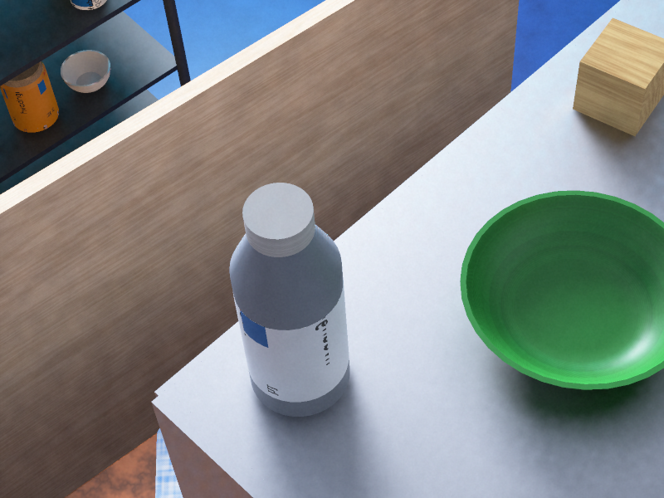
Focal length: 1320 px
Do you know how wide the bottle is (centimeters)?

From the image, the width of the bottle is estimated at 4.9 centimeters.

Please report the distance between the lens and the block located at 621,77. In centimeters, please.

Relative to the camera, the block located at 621,77 sits at a depth of 71.8 centimeters.

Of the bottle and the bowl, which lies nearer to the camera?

Between the bottle and the bowl, the one closer to the camera is the bottle.

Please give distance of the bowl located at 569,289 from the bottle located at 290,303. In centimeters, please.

The vector from the bowl located at 569,289 to the bottle located at 290,303 has a length of 17.9 centimeters.

